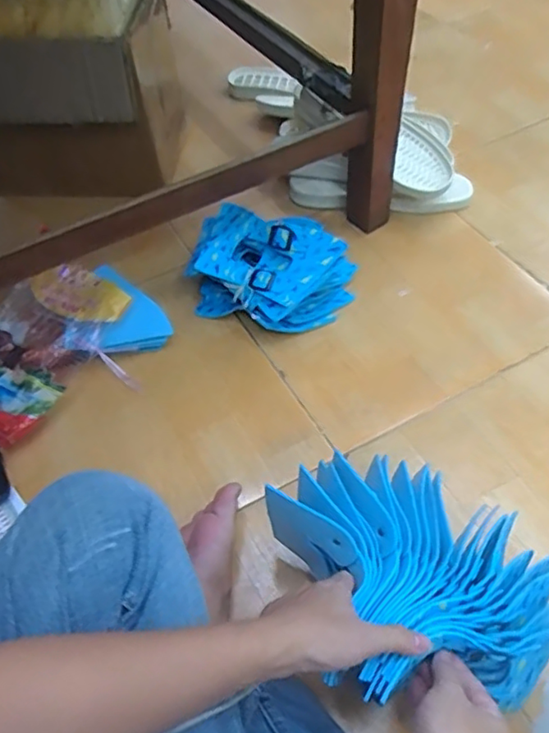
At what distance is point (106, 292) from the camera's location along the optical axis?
79.3 centimetres

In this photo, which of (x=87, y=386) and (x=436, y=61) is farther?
(x=436, y=61)

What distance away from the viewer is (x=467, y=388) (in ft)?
2.46

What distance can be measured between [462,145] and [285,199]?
1.054 feet

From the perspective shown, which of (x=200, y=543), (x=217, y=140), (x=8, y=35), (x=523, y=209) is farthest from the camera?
(x=217, y=140)

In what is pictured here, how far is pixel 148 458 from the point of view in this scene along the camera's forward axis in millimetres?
696

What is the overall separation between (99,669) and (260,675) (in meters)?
0.11

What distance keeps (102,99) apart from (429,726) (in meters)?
0.86

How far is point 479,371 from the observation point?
76.1 centimetres

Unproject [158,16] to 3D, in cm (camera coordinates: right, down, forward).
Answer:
(-18.5, -55.6, 96.5)

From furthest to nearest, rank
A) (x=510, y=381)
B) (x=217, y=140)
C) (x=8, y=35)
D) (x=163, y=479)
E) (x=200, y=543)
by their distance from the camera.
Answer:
(x=217, y=140)
(x=8, y=35)
(x=510, y=381)
(x=163, y=479)
(x=200, y=543)

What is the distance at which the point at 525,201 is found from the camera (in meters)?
0.96

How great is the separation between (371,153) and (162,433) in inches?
18.54

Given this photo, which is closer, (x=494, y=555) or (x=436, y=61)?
(x=494, y=555)

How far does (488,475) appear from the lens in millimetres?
671

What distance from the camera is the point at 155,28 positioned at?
96.2 cm

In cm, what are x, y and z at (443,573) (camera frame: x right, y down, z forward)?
(14.8, 18.2, 50.7)

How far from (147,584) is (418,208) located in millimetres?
729

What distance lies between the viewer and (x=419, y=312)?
822 mm

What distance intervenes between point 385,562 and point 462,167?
73.2cm

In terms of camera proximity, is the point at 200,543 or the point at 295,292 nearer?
the point at 200,543

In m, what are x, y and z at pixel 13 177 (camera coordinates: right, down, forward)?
(-0.453, -0.326, 1.030)

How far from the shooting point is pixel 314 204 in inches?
37.89
